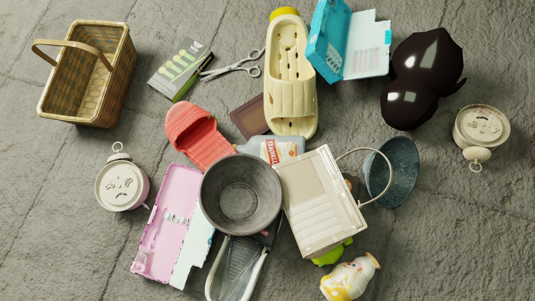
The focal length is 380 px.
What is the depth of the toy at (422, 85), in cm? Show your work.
Edges: (382, 117), (456, 43)
Actual size ≈ 19.9 cm
Size in pixels = √((456 − 382)² + (117 − 43)²) = 105 px
Distance from the camera = focal length × actual size ÷ size in pixels = 380 × 19.9 ÷ 105 = 72.0 cm
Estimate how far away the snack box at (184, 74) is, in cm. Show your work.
Edges: (201, 44), (161, 93)
Actual size ≈ 14.9 cm
Size in pixels = √((201 − 161)² + (93 − 44)²) = 63 px
Distance from the camera = focal length × actual size ÷ size in pixels = 380 × 14.9 ÷ 63 = 89.9 cm
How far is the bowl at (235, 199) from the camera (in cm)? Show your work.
Edges: (198, 194), (282, 194)
Actual size ≈ 15.1 cm
Size in pixels = 282 − 198 = 84 px
Distance from the camera = focal length × actual size ÷ size in pixels = 380 × 15.1 ÷ 84 = 68.3 cm
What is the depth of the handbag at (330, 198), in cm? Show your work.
Edges: (284, 211), (391, 166)
Actual size ≈ 20.4 cm
Size in pixels = √((391 − 284)² + (211 − 166)²) = 116 px
Distance from the camera = focal length × actual size ÷ size in pixels = 380 × 20.4 ÷ 116 = 66.8 cm
